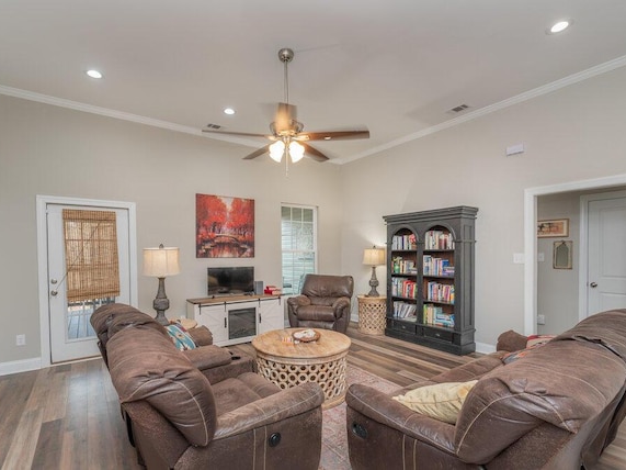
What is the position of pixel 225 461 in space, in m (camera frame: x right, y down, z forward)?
(-0.40, 1.02, 1.48)

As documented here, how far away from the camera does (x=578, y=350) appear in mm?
1443

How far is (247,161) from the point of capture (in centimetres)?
552

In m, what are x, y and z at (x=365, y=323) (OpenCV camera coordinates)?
(0.87, 1.47, 5.55)

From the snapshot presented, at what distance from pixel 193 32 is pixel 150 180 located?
243cm

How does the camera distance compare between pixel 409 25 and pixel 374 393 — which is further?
pixel 409 25

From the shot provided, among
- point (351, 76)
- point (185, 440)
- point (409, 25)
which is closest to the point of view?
point (185, 440)

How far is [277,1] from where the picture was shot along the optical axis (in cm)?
245

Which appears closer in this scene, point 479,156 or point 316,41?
point 316,41

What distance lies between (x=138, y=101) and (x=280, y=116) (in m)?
2.27

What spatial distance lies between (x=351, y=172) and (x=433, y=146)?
182 centimetres

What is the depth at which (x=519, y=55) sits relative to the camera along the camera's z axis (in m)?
3.24

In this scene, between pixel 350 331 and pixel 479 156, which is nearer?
pixel 479 156

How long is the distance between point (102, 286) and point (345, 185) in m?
4.55

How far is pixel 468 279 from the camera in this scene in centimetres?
452

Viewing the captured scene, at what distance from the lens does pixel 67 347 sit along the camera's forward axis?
3.97 meters

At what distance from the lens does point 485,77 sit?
3.64 m

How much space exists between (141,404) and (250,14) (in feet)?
8.93

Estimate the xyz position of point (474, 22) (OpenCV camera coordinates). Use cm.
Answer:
(130, -172, 275)

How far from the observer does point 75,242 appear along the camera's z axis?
13.1 ft

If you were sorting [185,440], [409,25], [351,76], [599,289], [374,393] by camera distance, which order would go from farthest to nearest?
[599,289] > [351,76] > [409,25] > [374,393] > [185,440]

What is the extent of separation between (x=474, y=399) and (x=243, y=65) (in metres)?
3.31

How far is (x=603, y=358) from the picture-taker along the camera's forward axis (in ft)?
4.61
